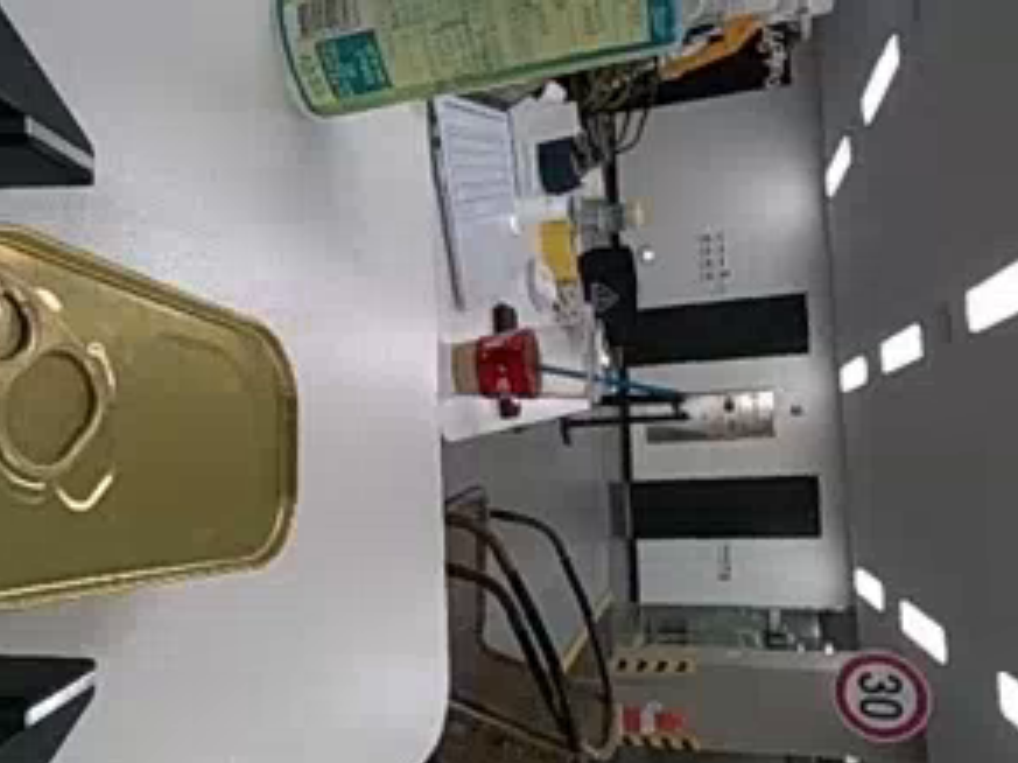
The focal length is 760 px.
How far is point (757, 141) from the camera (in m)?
7.964
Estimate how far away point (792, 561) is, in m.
8.277
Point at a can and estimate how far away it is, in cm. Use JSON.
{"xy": [187, 421], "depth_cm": 15.0}
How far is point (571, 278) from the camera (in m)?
1.461
